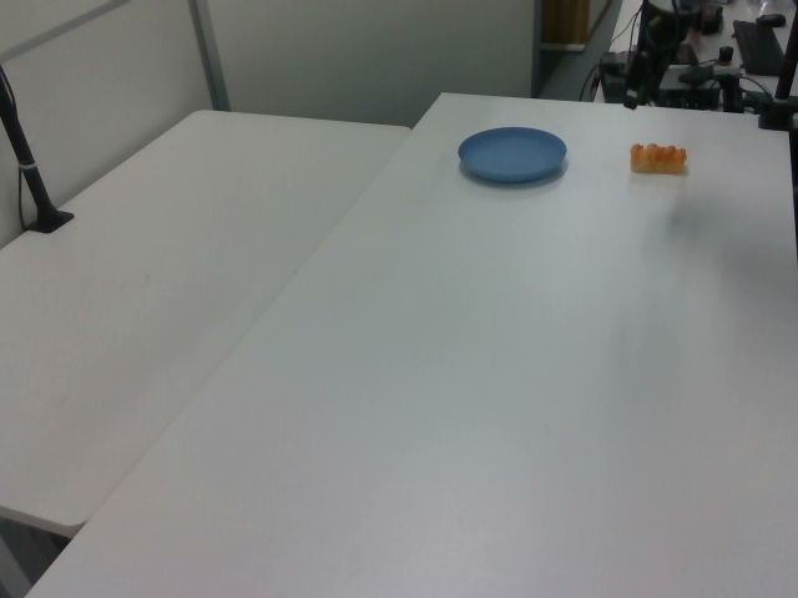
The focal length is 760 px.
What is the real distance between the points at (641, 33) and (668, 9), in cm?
6.6
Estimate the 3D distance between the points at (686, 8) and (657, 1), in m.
0.045
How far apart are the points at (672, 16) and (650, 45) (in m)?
0.053
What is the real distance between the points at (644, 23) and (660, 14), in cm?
3.3
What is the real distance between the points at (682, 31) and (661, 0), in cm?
6.7
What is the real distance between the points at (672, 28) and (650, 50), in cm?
4.8
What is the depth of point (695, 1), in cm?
104.8
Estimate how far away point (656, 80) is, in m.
1.329
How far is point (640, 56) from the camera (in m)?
1.210
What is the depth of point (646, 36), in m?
1.220
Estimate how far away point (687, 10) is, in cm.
116.8
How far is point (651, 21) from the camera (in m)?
1.202
